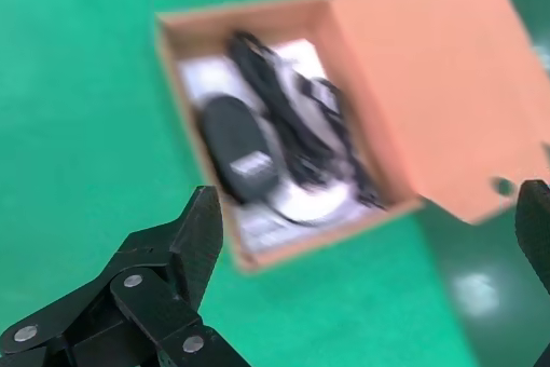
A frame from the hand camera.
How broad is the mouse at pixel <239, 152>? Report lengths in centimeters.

5.6 centimeters

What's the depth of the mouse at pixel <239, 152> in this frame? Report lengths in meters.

0.440 meters

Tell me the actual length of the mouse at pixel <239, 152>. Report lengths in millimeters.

107 millimeters

